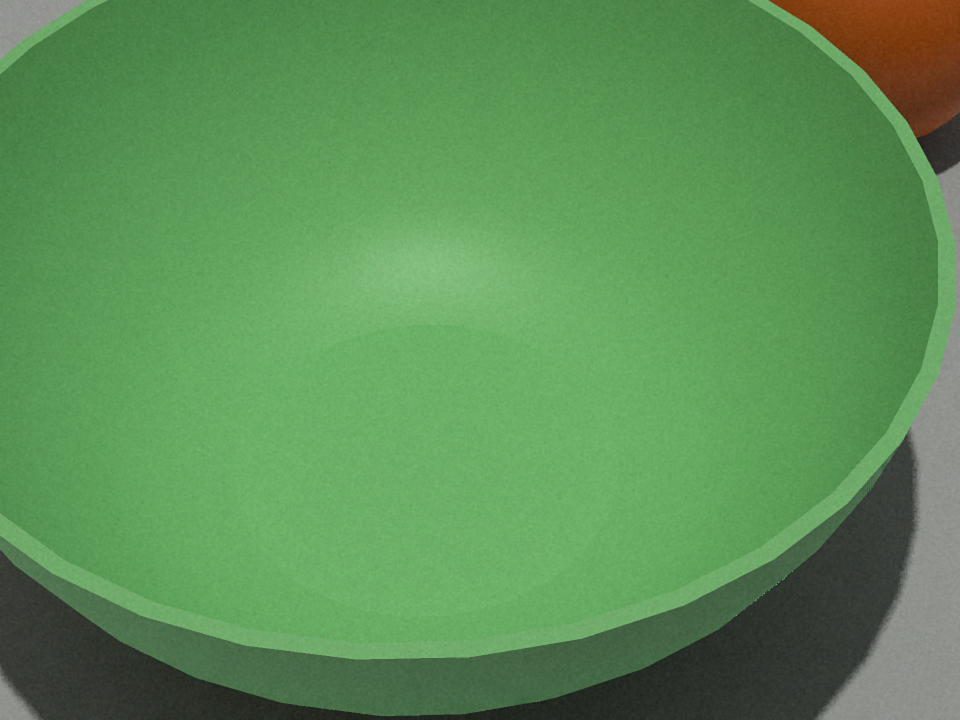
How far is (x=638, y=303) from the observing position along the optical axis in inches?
16.75

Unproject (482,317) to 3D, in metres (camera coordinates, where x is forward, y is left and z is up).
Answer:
(0.433, -0.001, 0.009)

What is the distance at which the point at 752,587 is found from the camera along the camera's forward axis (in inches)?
12.22

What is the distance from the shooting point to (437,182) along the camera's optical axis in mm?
441

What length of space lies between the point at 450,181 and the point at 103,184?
7.7 centimetres

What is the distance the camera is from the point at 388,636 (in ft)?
1.226

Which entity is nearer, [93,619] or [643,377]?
[93,619]

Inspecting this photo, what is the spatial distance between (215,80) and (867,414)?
0.160 metres

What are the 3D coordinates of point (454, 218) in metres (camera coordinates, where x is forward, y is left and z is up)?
(0.441, 0.006, 0.031)

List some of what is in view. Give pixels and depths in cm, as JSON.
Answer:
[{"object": "bowl", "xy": [447, 331], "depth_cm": 43.2}]

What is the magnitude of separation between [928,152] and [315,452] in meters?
0.172

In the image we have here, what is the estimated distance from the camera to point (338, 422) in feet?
1.357

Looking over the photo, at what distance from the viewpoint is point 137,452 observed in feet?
1.306

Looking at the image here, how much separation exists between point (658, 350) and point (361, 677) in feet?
0.467

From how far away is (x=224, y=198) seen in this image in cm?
43.0

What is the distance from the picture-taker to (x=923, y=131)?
460 mm

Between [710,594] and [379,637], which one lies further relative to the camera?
[379,637]

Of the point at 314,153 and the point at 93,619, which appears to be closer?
the point at 93,619
